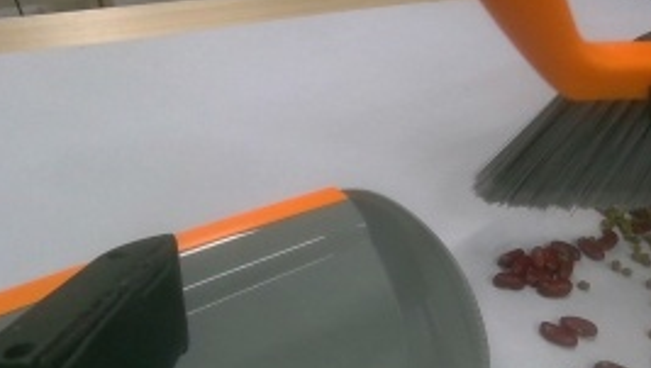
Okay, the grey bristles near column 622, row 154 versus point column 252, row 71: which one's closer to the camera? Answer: the grey bristles near column 622, row 154
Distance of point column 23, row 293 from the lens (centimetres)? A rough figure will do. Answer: 20 cm
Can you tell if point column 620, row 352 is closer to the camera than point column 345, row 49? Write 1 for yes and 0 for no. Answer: 1
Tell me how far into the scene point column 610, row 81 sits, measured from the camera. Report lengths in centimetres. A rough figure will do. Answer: 19 cm
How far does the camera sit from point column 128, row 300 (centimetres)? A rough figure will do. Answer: 7 cm
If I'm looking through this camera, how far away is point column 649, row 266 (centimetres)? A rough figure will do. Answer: 25 cm
